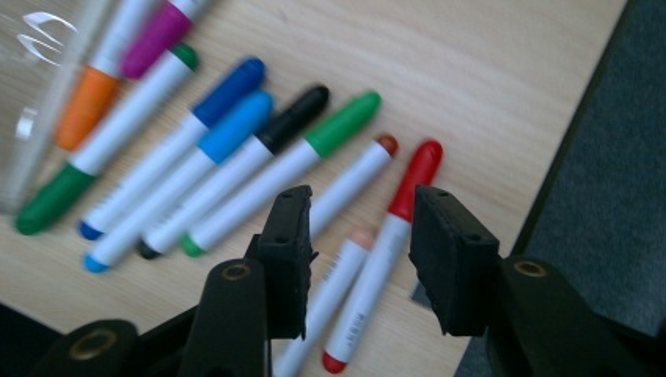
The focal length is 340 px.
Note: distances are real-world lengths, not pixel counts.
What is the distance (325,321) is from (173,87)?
156 mm

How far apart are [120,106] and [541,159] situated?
0.242 m

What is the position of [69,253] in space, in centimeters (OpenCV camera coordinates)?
(-14.9, 3.7, 19.3)

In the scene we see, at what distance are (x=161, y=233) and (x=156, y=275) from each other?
0.030m

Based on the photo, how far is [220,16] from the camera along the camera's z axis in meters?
0.203

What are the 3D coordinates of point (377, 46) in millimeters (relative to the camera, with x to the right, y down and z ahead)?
(27, -84, 203)

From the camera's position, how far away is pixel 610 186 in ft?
2.818

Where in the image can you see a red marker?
(417,178)

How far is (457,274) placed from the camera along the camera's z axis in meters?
0.072

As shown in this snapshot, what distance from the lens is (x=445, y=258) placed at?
78mm

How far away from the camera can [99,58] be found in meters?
0.187

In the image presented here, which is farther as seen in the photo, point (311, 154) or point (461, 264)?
point (311, 154)

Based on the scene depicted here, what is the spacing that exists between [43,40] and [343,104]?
18.0cm

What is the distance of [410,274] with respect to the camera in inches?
7.77

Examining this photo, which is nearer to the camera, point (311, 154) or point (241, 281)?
point (241, 281)

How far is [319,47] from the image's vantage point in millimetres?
202

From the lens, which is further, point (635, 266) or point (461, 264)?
point (635, 266)

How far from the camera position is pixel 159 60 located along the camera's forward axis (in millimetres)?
192
